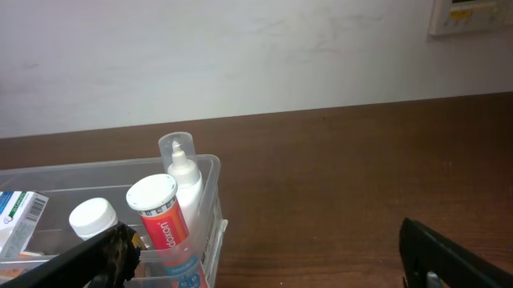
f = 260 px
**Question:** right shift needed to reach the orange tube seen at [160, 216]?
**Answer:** No

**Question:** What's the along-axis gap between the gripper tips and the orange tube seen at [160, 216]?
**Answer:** 7.3 cm

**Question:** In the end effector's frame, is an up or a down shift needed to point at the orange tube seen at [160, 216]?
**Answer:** Down

